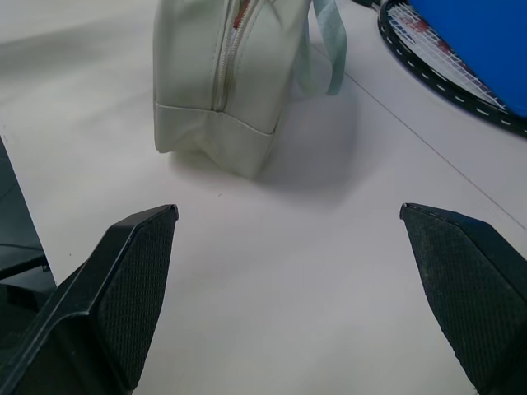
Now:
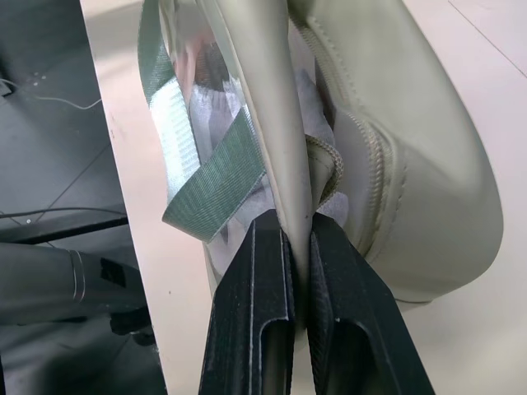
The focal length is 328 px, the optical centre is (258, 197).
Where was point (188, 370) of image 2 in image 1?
hidden
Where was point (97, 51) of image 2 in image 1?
out of view
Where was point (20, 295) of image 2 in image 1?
out of view
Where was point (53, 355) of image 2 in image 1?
out of view
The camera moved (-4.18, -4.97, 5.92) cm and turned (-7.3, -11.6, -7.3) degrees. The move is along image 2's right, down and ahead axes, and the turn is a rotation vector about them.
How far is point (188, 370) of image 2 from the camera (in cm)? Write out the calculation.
Same point in image 1: hidden, so can't triangulate
Depth by eye ~ 19.9 cm
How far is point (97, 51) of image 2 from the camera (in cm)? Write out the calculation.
Same point in image 1: out of view, so can't triangulate
Depth by eye ~ 32.6 cm
